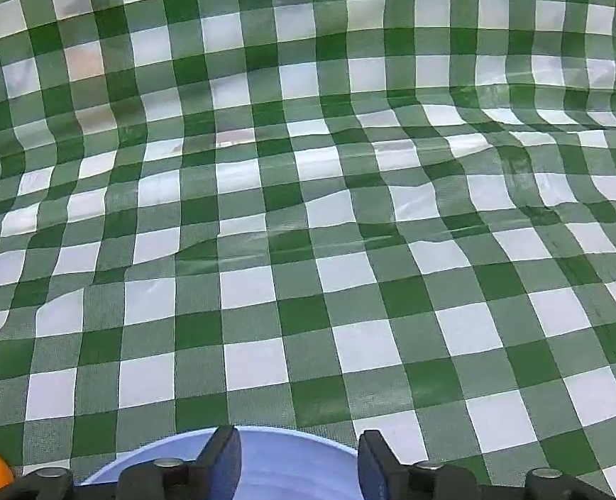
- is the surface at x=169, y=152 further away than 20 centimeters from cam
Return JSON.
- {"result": true}
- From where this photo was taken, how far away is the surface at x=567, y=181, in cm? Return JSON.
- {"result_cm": 39.0}
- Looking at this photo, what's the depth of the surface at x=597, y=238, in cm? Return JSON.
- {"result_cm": 34.3}
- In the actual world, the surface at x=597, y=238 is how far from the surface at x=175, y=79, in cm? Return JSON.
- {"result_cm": 36.1}
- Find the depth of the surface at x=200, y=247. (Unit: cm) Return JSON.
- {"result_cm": 34.9}
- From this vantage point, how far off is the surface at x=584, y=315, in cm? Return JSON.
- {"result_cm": 29.1}
